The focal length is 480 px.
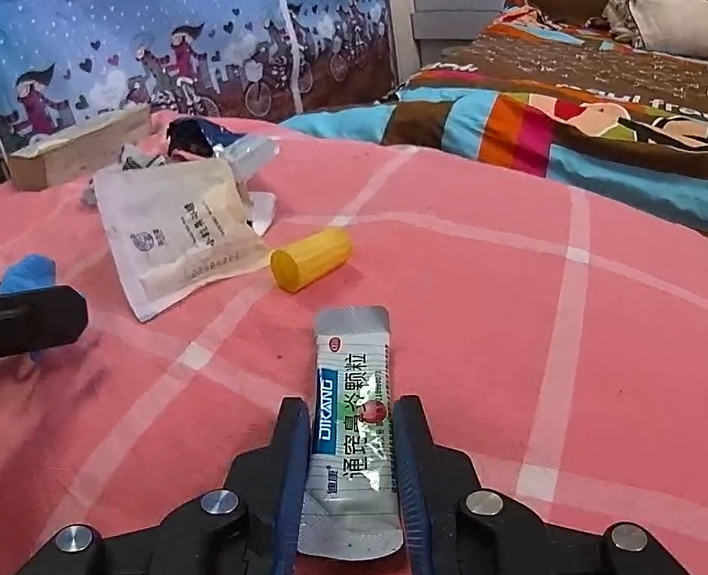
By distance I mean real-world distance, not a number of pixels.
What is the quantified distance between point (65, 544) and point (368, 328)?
10.3 cm

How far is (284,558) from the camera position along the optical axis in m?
0.07

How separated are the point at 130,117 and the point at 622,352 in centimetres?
41.9

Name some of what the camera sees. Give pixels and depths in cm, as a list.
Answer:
- sachet (351, 430): 12.0 cm

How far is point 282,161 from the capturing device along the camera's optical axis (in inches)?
11.49

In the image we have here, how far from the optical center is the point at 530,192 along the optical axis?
0.23 metres

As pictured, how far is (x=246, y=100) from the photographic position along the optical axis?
108.9 cm

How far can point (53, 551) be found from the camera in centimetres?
6.0

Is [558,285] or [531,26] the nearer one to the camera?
[558,285]

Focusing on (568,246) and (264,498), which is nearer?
(264,498)

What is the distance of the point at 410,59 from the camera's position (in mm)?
1941

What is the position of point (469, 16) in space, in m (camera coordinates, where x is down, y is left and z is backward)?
(-1.155, -0.497, -1.788)

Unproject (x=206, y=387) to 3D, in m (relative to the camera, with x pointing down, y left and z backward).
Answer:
(0.029, 0.043, -0.135)

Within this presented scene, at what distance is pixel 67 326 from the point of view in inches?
5.15

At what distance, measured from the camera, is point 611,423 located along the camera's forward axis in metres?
0.12

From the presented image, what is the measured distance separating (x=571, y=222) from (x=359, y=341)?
4.79 inches

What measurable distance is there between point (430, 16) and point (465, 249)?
205.9 centimetres

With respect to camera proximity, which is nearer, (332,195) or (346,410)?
(346,410)
